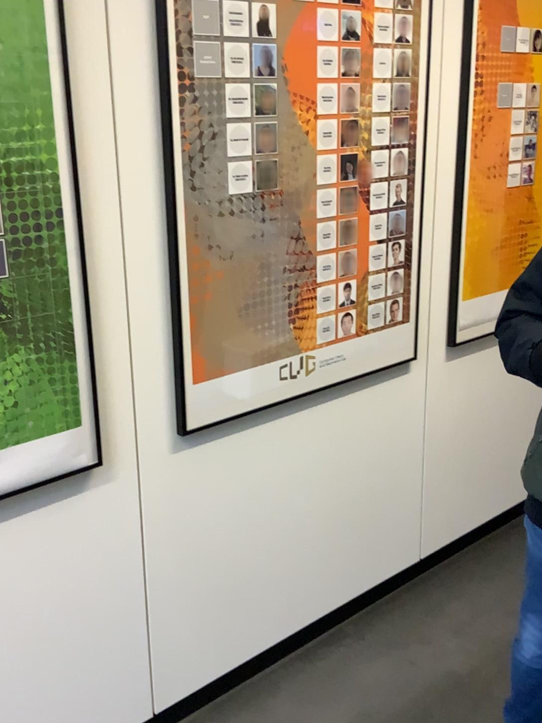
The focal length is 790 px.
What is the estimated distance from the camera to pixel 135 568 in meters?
1.99

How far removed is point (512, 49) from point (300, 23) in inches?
36.7

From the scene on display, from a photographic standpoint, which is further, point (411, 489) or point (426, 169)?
point (411, 489)

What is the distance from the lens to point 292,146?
6.53 ft

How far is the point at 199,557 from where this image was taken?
2131mm

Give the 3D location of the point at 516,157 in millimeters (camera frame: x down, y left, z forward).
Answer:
(-683, -823, 2654)

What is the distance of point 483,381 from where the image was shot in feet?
9.52

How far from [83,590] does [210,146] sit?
3.57 feet

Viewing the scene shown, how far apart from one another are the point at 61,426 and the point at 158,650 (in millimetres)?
740

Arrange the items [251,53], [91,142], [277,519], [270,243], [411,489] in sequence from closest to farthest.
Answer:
[91,142]
[251,53]
[270,243]
[277,519]
[411,489]

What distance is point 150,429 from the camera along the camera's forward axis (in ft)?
6.30

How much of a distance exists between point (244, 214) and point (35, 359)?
0.63 m

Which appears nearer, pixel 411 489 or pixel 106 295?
pixel 106 295

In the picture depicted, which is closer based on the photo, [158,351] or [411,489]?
[158,351]

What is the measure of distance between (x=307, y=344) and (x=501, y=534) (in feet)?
4.76

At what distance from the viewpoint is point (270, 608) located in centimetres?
237

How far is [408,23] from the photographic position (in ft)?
7.16

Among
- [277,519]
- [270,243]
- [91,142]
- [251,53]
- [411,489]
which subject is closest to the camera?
[91,142]

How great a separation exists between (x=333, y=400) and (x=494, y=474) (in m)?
1.06

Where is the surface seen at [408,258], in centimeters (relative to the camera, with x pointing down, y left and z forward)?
(-32, -42, 244)

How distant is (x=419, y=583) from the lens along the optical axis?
2805 millimetres

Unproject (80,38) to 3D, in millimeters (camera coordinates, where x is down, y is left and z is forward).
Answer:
(-656, 388, 1580)

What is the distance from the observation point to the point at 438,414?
2718 millimetres
